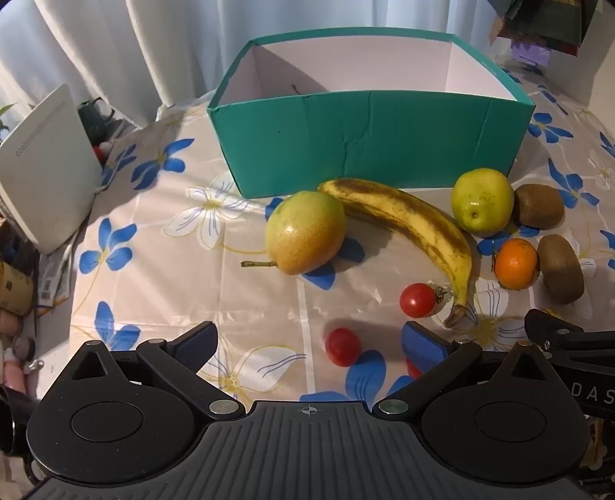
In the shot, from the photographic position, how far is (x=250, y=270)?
24.1 cm

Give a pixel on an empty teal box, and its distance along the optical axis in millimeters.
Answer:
(368, 139), 218 millimeters

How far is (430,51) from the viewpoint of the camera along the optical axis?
0.299 meters

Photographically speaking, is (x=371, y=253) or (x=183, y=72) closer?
(x=371, y=253)

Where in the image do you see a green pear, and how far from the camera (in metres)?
[482,202], 0.190 metres

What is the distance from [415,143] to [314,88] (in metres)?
0.228

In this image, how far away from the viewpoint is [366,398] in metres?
0.178

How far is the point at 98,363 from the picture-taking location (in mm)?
69

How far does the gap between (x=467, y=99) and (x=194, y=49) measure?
1.587ft

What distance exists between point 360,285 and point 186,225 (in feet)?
0.604

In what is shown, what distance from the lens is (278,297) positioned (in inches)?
8.90

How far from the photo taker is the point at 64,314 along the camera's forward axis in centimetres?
25.7

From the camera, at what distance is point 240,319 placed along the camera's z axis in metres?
0.220

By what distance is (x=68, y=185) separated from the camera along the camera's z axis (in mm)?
294

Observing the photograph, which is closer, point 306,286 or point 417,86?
point 306,286

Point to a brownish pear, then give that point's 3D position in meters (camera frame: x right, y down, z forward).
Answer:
(305, 232), at (-0.002, -0.014, 0.194)

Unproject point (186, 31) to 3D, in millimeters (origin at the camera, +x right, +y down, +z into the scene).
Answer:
(-218, -399, 366)

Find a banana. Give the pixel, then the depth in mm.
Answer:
(415, 227), 215 mm

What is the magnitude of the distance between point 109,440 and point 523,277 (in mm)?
252

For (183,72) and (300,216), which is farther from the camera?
(183,72)

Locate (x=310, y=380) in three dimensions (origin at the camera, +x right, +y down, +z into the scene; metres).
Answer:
(0.002, 0.090, 0.189)
